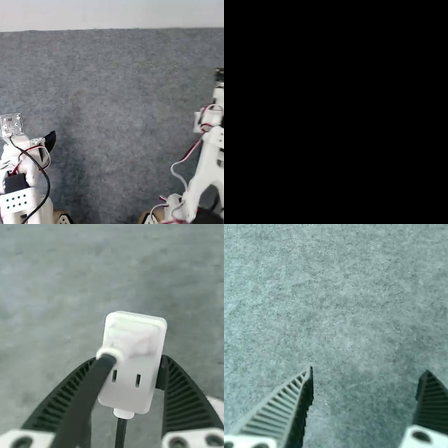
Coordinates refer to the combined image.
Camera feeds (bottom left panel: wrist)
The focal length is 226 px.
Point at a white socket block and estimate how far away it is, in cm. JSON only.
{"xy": [134, 338], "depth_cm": 11.8}
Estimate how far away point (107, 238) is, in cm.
20.5
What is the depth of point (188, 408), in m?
0.090
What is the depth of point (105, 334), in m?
0.120
